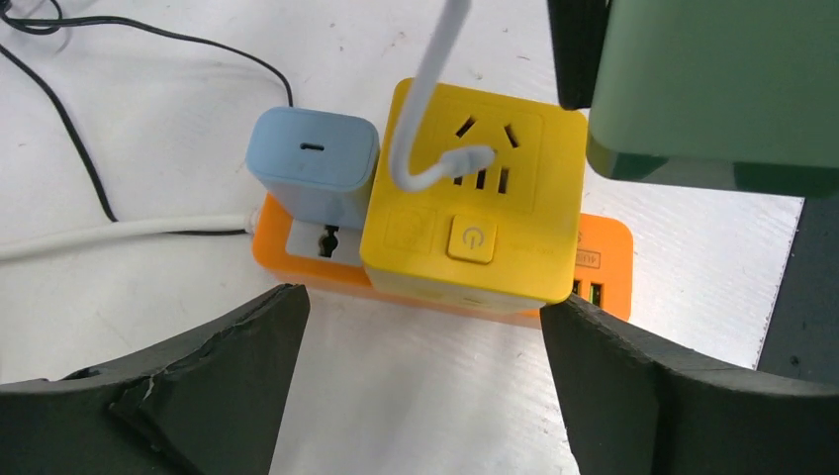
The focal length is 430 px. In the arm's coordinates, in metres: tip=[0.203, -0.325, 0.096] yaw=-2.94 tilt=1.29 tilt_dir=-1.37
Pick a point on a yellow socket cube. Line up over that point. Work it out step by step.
Yellow socket cube: pixel (475, 198)
Where the gripper would land: (421, 293)
Offset right in the picture ≈ 0.015 m
Offset up in the picture ≈ 0.018 m
Picture right, in the arm's axes = (cos(yaw), sin(yaw)) = (cos(-2.94), sin(-2.94)) = (-0.980, -0.200)
Picture up, in the arm's axes = (-sin(yaw), cos(yaw)) = (0.200, -0.980)
Move = offset right * picture right + offset up * picture up = 0.015 * (-0.980, -0.200) + 0.018 * (0.200, -0.980) = (-0.011, -0.021) m
Goal = tip + move = (0.203, -0.325) + (-0.011, -0.021) = (0.192, -0.346) m
Distance to move = sqrt((-0.011)^2 + (-0.021)^2) = 0.024 m
Lined up before moving (within 0.02 m)? 0.024 >= 0.02, so no
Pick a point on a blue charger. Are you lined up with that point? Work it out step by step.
Blue charger: pixel (315, 163)
Where the gripper would land: (421, 293)
Offset right in the picture ≈ -0.034 m
Offset up in the picture ≈ 0.033 m
Picture right, in the arm's axes = (cos(yaw), sin(yaw)) = (cos(-2.94), sin(-2.94)) = (-0.980, -0.200)
Picture up, in the arm's axes = (-sin(yaw), cos(yaw)) = (0.200, -0.980)
Move = offset right * picture right + offset up * picture up = -0.034 * (-0.980, -0.200) + 0.033 * (0.200, -0.980) = (0.040, -0.026) m
Goal = tip + move = (0.203, -0.325) + (0.040, -0.026) = (0.243, -0.351) m
Distance to move = sqrt(0.040^2 + (-0.026)^2) = 0.048 m
Lined up (within 0.02 m)? 0.048 >= 0.02, so no
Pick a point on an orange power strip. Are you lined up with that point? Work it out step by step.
Orange power strip: pixel (605, 259)
Where the gripper would land: (421, 293)
Offset right in the picture ≈ 0.075 m
Offset up in the picture ≈ 0.020 m
Picture right, in the arm's axes = (cos(yaw), sin(yaw)) = (cos(-2.94), sin(-2.94)) = (-0.980, -0.200)
Picture up, in the arm's axes = (-sin(yaw), cos(yaw)) = (0.200, -0.980)
Move = offset right * picture right + offset up * picture up = 0.075 * (-0.980, -0.200) + 0.020 * (0.200, -0.980) = (-0.069, -0.035) m
Goal = tip + move = (0.203, -0.325) + (-0.069, -0.035) = (0.134, -0.360) m
Distance to move = sqrt((-0.069)^2 + (-0.035)^2) = 0.077 m
Lined up (within 0.02 m)? 0.077 >= 0.02, so no
